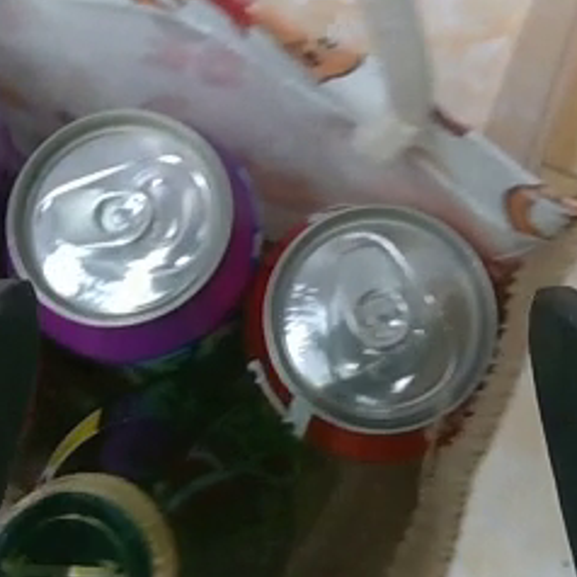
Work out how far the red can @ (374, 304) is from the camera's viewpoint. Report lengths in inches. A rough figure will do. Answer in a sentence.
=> Its depth is about 9 inches.
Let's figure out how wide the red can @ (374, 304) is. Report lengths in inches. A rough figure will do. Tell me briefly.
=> Probably around 2 inches.
